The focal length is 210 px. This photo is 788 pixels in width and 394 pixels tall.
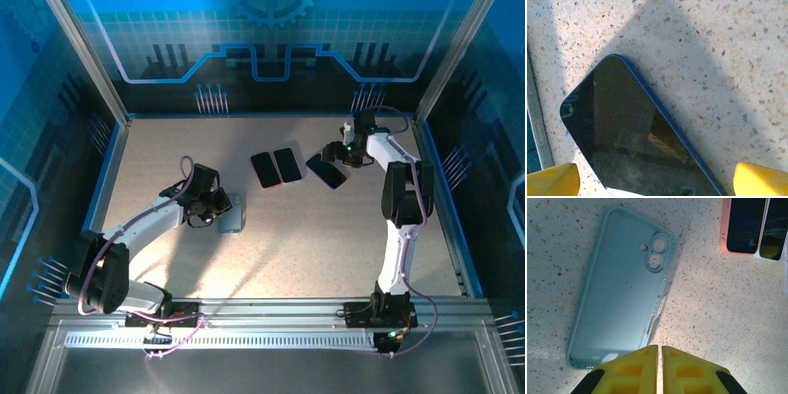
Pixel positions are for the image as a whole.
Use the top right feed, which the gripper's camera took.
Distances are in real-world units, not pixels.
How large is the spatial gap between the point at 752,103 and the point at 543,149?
160mm

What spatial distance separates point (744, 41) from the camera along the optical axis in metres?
0.114

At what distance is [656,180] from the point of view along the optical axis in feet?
0.437

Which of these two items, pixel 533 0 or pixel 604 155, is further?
pixel 533 0

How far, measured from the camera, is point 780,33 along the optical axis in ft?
0.352

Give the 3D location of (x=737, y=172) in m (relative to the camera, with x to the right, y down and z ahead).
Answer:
(0.035, 0.032, 0.091)

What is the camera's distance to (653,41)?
133 millimetres

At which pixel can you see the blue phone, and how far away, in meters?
(636, 142), 0.135 meters

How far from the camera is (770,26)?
109mm

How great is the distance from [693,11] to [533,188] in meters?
0.115

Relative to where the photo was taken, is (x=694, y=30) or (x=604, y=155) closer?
(x=694, y=30)

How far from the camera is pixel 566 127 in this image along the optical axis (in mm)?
156

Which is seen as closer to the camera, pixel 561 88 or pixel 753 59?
pixel 753 59

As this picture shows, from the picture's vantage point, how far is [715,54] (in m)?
0.120

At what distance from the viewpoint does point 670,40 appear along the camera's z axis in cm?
12.8

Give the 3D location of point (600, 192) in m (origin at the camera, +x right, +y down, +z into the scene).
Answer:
(-0.044, 0.073, 0.159)

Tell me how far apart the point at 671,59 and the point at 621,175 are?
8.5cm

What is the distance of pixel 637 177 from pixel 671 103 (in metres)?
0.054
